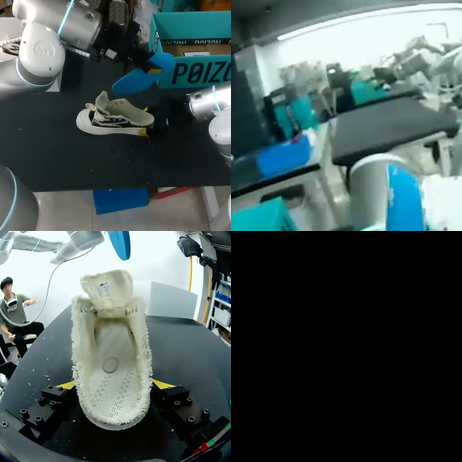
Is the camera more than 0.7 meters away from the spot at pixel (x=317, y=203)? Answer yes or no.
yes
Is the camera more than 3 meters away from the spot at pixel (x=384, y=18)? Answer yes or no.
yes
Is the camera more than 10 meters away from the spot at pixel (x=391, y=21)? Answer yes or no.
no
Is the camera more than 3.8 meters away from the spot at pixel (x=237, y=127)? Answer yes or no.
no
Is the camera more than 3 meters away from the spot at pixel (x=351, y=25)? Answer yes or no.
yes
